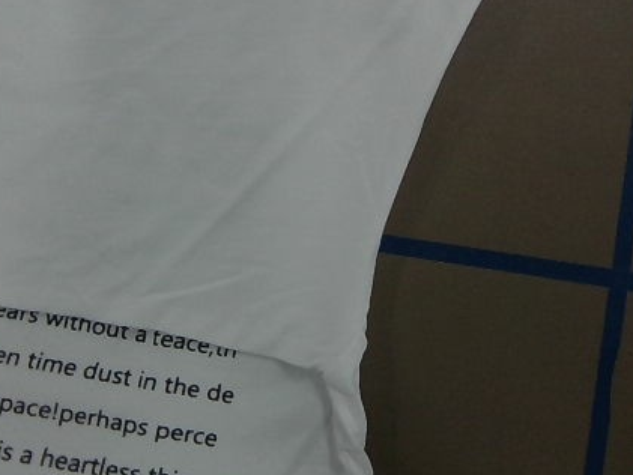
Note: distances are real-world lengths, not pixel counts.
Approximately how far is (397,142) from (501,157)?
0.187 feet

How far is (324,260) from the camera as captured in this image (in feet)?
1.203

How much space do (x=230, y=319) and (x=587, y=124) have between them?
21.7 cm

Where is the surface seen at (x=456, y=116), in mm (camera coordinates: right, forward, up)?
(75, 368, 65)

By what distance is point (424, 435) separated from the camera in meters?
0.371

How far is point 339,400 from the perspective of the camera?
36.0 cm

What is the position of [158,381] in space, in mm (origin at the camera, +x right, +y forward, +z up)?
(-81, 372, -74)

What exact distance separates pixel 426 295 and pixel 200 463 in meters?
0.145

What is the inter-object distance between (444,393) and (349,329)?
6.1 cm

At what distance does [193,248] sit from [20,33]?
14.8 cm

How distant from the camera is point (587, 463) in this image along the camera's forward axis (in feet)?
1.202

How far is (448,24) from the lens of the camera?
1.201ft

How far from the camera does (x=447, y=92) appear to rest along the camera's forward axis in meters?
0.368

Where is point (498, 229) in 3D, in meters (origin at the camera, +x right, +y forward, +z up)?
(0.097, 0.367, 0.004)

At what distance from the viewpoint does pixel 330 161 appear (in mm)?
366

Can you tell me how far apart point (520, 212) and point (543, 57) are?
85 millimetres

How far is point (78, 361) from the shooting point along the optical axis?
0.374 m

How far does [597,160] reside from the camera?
36.4cm
